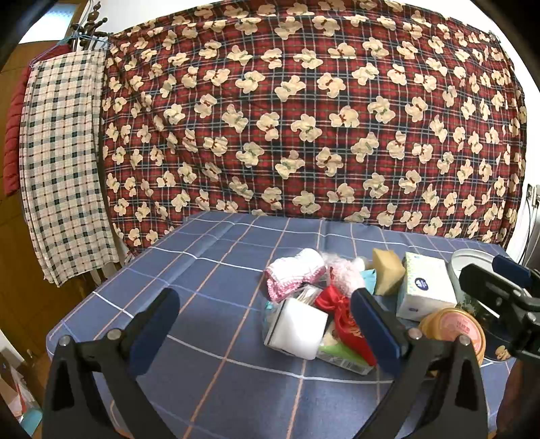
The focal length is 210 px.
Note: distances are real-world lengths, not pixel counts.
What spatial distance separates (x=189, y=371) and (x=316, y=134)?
0.529 meters

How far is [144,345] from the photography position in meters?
0.064

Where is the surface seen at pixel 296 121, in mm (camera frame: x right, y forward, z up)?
(82, 463, 276)

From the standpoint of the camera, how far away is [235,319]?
0.261m

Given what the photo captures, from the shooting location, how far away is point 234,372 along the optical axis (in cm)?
18.6

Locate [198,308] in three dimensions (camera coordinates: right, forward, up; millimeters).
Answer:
(-95, 275, -112)

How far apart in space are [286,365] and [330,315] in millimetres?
79

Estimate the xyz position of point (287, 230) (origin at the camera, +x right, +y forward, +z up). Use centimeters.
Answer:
(5.9, 52.8, 0.1)

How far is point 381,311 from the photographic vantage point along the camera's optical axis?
0.265 feet

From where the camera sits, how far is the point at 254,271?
36.6 cm

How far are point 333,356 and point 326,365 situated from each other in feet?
0.062

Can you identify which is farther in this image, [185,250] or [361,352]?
[185,250]

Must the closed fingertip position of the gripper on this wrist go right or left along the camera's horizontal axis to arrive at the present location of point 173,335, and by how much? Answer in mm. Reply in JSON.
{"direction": "left", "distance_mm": 118}

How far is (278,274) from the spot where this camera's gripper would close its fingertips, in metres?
0.155

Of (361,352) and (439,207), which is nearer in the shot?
(361,352)

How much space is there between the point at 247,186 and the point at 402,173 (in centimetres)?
44.8

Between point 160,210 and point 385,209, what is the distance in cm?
75.8

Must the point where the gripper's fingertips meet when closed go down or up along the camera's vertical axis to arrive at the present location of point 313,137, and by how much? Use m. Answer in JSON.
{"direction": "up", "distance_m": 0.266}

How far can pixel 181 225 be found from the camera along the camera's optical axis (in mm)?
553

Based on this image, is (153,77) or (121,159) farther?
(121,159)

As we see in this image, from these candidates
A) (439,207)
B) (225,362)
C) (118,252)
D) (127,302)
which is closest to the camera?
(225,362)

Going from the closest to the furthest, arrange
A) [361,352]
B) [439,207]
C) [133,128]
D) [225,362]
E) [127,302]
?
[361,352] < [225,362] < [127,302] < [439,207] < [133,128]

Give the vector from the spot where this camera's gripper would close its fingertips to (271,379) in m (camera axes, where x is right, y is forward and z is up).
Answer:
(0.008, 0.049, -0.123)

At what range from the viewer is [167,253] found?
41.0 cm

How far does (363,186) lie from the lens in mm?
502

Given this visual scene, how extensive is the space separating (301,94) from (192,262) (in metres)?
0.465

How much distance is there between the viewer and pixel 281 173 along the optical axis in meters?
0.532
